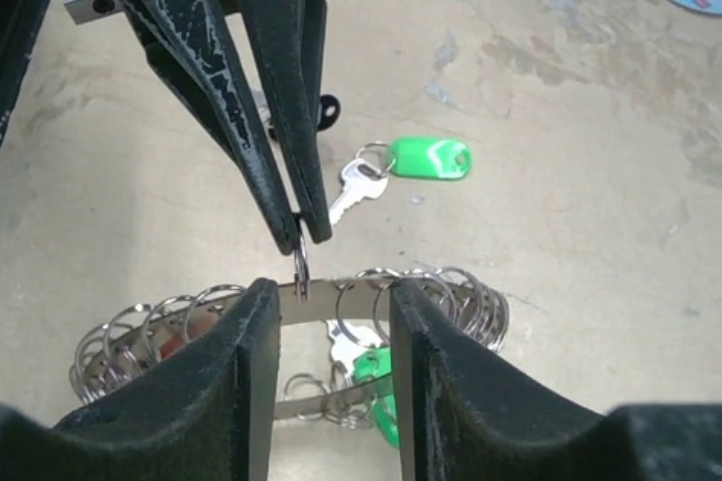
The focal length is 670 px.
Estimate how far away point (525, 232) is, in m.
0.36
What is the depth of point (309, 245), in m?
0.34
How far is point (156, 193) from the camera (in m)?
0.35
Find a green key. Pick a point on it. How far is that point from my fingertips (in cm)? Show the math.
Where the fingertips would meet: pixel (334, 290), depth ≈ 15.0 cm
Green key: pixel (426, 158), depth ≈ 37.0 cm
Ahead = object depth − fingertip depth = 37.0 − 15.0 = 22.0 cm
Right of the fingertips ≈ 4.9 cm
Down from the fingertips ≈ -5.1 cm
Distance = √(ahead² + right² + down²) = √(22.0² + 4.9² + (-5.1)²) = 23.1 cm
